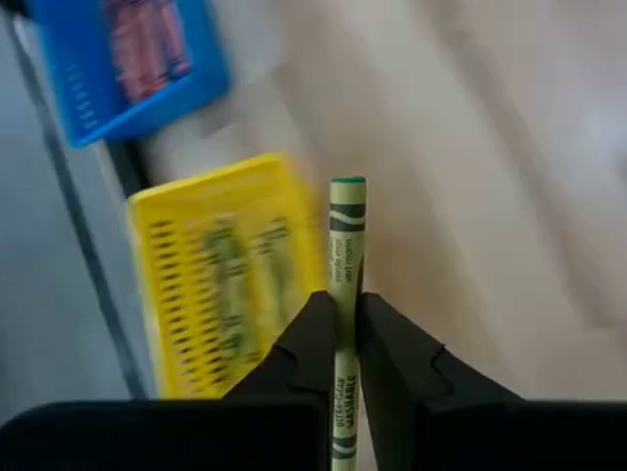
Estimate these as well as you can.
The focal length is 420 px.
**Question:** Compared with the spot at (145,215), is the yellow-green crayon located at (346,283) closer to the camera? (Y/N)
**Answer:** Y

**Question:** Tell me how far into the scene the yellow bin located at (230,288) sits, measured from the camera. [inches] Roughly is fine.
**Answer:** 12 inches

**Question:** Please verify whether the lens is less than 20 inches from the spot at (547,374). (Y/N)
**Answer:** Y

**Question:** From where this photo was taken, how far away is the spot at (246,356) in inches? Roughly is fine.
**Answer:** 12 inches

